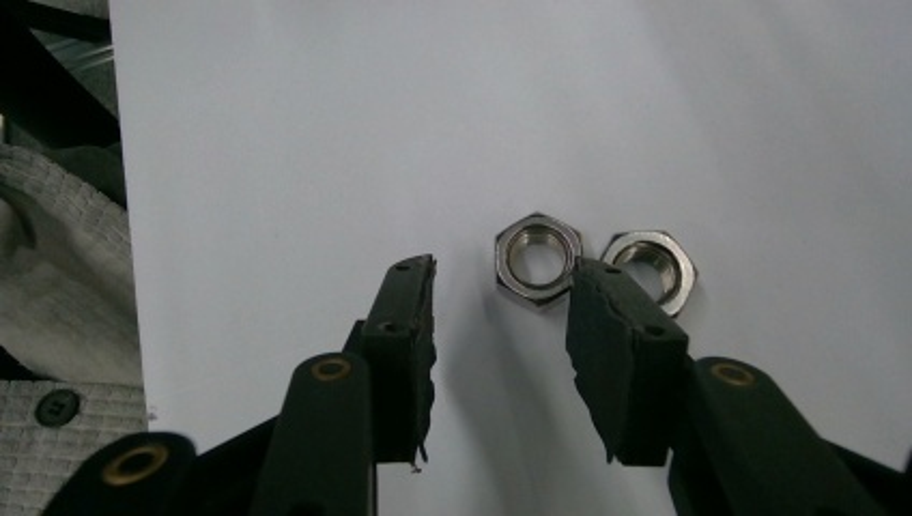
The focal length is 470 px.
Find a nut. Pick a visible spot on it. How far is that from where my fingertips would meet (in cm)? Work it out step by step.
Where the fingertips would meet: pixel (491, 293), depth ~ 11.2 cm
Nut: pixel (540, 231), depth ~ 11.5 cm
Forward = object depth - fingertip depth = 11.5 - 11.2 = 0.3 cm
Right of the fingertips ~ 1.2 cm
Down from the fingertips ~ -1.5 cm
Total distance = sqrt(forward**2 + right**2 + down**2) = sqrt(0.3**2 + 1.2**2 + (-1.5)**2) = 1.9 cm
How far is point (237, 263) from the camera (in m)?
0.133
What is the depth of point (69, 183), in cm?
22.9
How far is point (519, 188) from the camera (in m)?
0.127
